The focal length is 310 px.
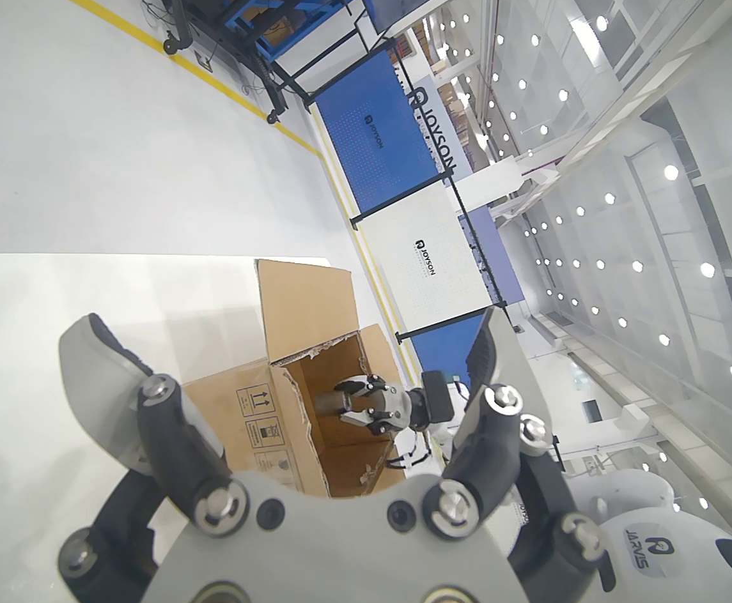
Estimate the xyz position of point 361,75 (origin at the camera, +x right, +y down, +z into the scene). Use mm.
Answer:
(-40, -2360, 3113)

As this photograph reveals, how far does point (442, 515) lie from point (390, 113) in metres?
3.60

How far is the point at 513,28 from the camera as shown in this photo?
181.32 inches

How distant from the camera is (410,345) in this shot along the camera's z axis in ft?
11.03

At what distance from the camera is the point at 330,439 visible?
2.088ft

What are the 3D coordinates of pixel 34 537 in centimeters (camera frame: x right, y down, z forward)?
(-27.1, 19.6, 20.1)

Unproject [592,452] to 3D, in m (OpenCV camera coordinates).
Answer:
(3.647, 2.424, 5.024)

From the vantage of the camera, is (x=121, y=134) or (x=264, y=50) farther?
(x=264, y=50)

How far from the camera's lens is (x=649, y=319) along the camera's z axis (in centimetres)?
523.3

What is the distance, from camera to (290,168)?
244.7 cm

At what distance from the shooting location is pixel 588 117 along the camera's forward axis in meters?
4.40

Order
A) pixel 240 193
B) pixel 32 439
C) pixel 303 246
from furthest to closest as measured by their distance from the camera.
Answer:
pixel 303 246, pixel 240 193, pixel 32 439

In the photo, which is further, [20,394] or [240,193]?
[240,193]

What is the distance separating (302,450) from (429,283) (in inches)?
117.37

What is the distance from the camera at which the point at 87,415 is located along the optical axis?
71mm

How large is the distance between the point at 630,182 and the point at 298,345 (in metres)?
5.96

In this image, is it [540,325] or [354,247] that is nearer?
[354,247]

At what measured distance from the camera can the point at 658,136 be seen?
3896 millimetres

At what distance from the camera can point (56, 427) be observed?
24.7 centimetres

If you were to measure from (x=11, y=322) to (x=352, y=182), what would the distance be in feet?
10.94

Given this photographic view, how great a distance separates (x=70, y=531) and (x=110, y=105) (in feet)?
5.03

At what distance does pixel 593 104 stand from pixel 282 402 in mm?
5571

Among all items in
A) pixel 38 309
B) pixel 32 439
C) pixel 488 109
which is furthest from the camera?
pixel 488 109
